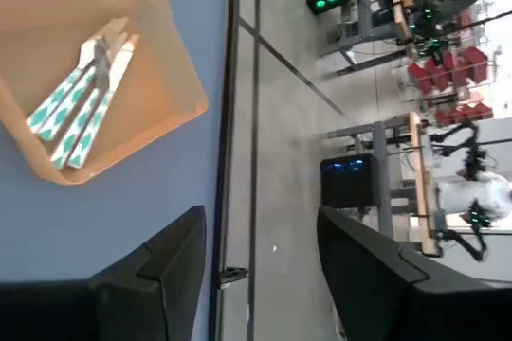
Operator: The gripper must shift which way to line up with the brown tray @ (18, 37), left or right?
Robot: Left, no doubt.
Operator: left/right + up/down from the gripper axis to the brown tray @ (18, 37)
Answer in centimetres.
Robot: You'd move 25.1 centimetres left and 7.3 centimetres up.
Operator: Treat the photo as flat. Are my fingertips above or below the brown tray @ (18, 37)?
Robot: In the photo, the fingertips are below the brown tray @ (18, 37).
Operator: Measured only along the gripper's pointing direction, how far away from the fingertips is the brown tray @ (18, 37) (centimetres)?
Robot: I'd say 26.9 centimetres.
